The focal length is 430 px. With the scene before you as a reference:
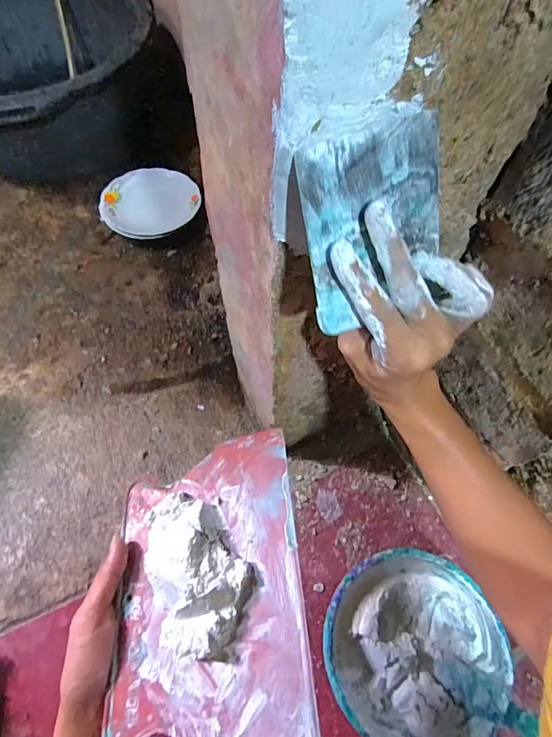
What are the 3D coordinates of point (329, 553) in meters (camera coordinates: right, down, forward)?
(0.074, 0.255, 0.594)

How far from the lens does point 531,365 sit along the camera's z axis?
1.199ft

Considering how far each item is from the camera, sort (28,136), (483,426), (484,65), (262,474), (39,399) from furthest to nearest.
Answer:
(28,136), (39,399), (483,426), (262,474), (484,65)

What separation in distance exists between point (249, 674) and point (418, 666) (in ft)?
1.15

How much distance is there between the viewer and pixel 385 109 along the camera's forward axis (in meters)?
0.21

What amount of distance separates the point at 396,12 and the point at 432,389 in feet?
0.78

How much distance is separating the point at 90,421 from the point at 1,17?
3.496 ft

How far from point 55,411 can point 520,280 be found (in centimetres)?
67.6

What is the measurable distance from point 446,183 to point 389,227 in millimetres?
92

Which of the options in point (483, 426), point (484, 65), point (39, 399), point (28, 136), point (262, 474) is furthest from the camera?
point (28, 136)

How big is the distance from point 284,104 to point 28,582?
0.63m

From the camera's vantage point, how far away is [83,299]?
842 millimetres

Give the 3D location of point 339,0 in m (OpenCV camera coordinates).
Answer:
(0.023, -0.135, 0.158)

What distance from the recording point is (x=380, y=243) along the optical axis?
22.5cm

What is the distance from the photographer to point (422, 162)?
0.742ft

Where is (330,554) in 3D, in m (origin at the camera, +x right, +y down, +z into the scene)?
(0.076, 0.257, 0.594)

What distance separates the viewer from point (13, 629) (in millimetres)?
532

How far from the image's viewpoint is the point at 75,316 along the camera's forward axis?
32.18 inches

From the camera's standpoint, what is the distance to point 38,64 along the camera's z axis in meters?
1.13

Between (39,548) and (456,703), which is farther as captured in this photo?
(39,548)

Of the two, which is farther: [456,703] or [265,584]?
[456,703]

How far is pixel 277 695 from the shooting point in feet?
0.86

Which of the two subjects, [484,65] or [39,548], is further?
[39,548]
